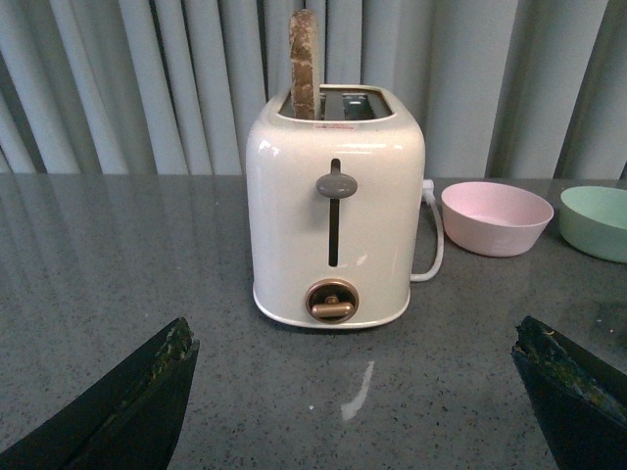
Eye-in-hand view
the toaster at pixel (334, 181) depth along approach from the jaw tips (cm) = 13.0
the green bowl at pixel (605, 239) depth along approach from the jaw tips (cm) = 26.6
the pink bowl at pixel (500, 215) depth along approach from the jaw tips (cm) = 35.2
the green bowl at pixel (605, 239) L/R of the gripper = right
L/R offset from the jaws to the pink bowl at pixel (500, 215) (cm; count right as positive) = +22.2
